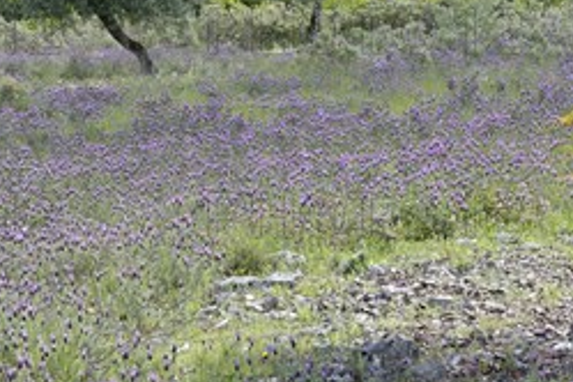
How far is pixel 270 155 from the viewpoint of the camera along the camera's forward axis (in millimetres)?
15579

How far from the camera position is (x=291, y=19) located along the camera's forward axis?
3995cm

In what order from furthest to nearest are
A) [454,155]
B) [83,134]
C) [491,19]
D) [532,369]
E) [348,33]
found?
[348,33]
[491,19]
[83,134]
[454,155]
[532,369]

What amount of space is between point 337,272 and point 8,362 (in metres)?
3.57

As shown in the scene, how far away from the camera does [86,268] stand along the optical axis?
34.4 ft

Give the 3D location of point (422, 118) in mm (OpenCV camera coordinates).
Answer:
(1955, -1041, 17867)

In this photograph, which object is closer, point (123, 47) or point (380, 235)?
point (380, 235)

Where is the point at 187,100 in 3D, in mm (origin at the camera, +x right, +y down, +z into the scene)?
(-1774, -1650, 22757)

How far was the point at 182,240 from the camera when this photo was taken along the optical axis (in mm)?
11162

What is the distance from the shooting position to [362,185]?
13.3 meters

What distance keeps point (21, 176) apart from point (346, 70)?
12.4m

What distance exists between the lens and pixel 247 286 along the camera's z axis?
1028 cm

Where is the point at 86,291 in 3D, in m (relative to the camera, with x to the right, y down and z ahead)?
(-1.42, 0.71, 9.23)

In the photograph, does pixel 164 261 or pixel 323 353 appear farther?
pixel 164 261

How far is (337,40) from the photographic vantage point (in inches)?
1232

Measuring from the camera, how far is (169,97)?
2232 centimetres

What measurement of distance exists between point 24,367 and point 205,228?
183 inches

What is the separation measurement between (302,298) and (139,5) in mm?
21310

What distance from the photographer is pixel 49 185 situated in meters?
14.3

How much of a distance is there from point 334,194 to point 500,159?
2.22 metres

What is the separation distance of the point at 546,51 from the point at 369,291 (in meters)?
18.8

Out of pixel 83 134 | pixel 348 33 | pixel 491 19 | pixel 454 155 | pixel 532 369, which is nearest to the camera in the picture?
pixel 532 369

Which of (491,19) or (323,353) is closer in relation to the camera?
(323,353)
